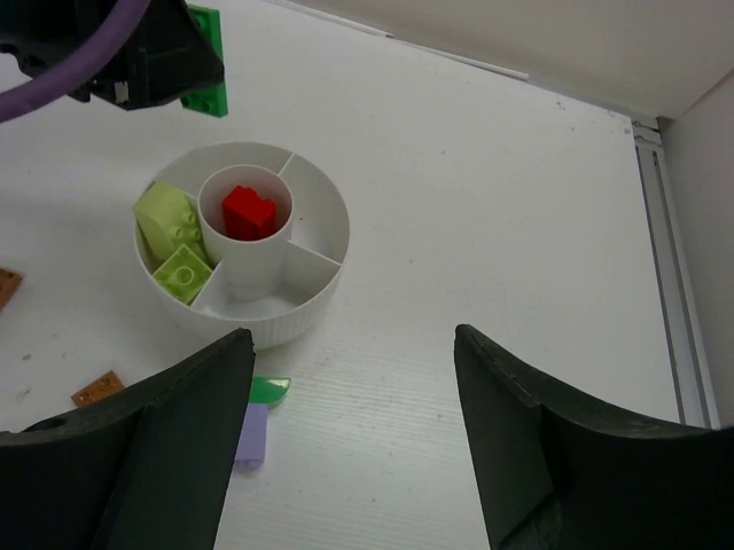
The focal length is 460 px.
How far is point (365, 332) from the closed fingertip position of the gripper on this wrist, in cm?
25.3

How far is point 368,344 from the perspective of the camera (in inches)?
15.62

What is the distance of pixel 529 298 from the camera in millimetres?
454

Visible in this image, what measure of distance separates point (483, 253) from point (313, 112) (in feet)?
0.796

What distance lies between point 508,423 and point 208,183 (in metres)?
0.261

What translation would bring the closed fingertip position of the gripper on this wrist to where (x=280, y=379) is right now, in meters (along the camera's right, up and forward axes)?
(-0.061, -0.056, 0.188)

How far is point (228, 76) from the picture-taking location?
50.1 centimetres

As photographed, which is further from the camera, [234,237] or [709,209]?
[709,209]

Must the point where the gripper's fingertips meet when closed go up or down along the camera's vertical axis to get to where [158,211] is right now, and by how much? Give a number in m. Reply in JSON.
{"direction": "up", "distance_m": 0.064}

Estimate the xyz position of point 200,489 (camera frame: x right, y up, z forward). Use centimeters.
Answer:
(-3.8, -4.8, 10.1)

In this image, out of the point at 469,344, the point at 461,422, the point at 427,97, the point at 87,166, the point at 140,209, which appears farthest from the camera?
the point at 427,97

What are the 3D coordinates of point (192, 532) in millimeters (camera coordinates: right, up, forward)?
(-38, -55, 97)

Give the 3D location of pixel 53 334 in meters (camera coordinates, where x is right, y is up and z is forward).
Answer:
(-0.243, -0.043, 0.345)

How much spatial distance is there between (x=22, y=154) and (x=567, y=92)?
2.129 feet

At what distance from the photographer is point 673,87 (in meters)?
0.619

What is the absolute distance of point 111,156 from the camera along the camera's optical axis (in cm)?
42.5

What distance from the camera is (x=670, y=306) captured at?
500 millimetres

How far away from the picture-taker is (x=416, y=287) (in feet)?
1.419

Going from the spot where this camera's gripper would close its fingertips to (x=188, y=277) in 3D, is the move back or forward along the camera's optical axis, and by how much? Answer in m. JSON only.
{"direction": "forward", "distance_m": 0.162}

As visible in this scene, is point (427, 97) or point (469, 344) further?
point (427, 97)

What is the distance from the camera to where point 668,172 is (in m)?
0.644

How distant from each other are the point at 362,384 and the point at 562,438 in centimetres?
32.3

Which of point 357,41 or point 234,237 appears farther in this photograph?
point 357,41

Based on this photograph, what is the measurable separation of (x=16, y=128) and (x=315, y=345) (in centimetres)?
34.4

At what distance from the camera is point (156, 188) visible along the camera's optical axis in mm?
307

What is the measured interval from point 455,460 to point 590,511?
1.087ft

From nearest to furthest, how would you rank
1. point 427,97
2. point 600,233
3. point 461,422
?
point 461,422 < point 600,233 < point 427,97
